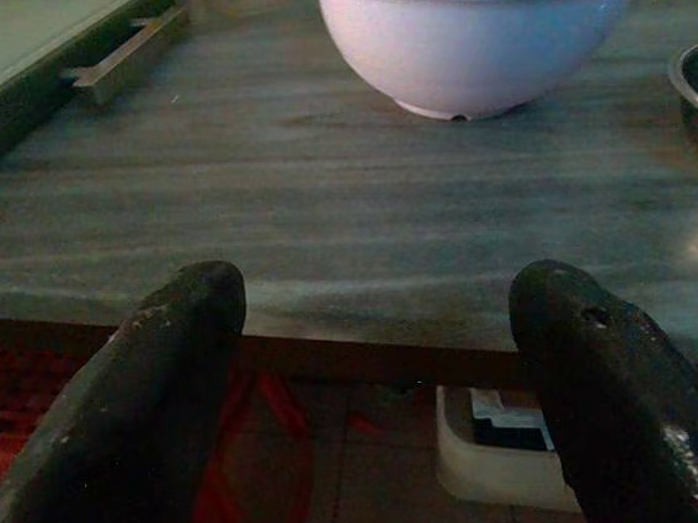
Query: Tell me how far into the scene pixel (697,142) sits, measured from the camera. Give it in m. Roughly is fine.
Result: 0.19
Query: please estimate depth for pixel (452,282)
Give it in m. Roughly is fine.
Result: 0.17
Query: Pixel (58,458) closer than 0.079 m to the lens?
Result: Yes.
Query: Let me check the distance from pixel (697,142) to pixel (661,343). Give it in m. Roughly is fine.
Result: 0.16
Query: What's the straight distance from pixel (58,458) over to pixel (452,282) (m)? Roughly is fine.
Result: 0.13
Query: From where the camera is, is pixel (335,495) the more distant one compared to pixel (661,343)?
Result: Yes.
